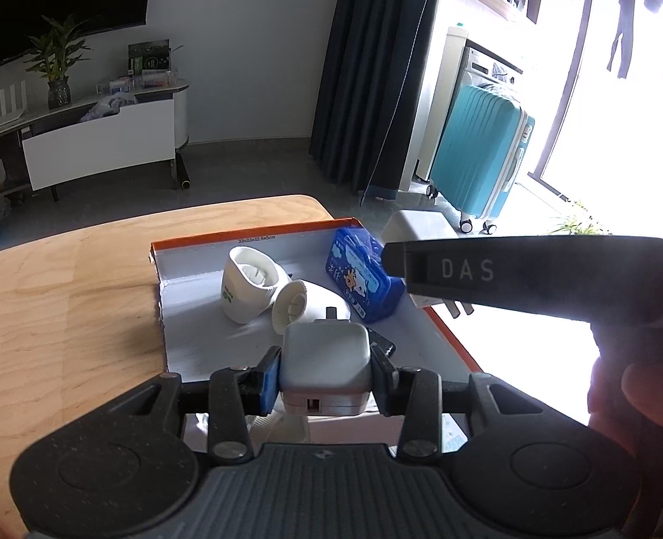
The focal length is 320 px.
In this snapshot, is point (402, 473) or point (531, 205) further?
point (531, 205)

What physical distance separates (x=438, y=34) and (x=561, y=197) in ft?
5.181

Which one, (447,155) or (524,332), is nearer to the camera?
(524,332)

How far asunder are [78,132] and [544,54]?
2.565m

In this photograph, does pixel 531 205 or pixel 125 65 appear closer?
pixel 125 65

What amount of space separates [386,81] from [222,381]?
1140 mm

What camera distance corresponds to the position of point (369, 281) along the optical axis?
0.248 meters

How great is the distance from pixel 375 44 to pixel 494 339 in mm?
1057

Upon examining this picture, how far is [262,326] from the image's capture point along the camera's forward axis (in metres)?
0.248

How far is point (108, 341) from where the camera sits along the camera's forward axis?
0.210 metres

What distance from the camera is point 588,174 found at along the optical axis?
1.528 meters

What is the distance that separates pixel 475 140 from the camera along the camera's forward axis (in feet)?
3.481

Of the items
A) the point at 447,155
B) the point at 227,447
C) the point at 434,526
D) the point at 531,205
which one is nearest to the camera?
the point at 434,526

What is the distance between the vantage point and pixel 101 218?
0.883m

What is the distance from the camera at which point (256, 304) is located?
229mm

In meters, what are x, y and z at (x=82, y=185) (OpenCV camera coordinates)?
(-1.028, -0.369, 1.024)

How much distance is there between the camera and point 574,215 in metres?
1.329

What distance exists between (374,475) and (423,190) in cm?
147.6

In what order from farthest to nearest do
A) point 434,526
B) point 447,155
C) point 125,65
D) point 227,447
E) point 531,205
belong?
point 531,205
point 447,155
point 125,65
point 227,447
point 434,526

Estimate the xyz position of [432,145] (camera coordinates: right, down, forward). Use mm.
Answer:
(429, -537, 1277)

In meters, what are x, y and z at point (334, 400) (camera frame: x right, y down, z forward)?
(0.001, 0.051, 0.119)

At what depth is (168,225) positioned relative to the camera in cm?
34.1

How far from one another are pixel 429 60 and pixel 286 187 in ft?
2.341
